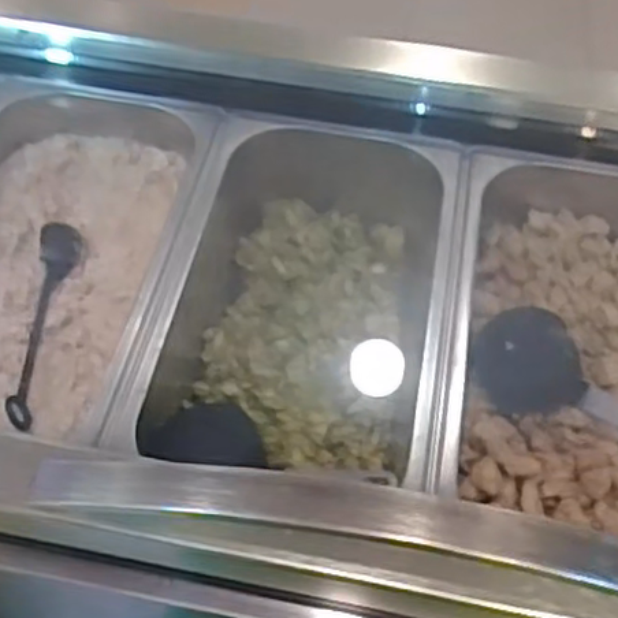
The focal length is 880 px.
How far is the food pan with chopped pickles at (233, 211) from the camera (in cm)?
58.1
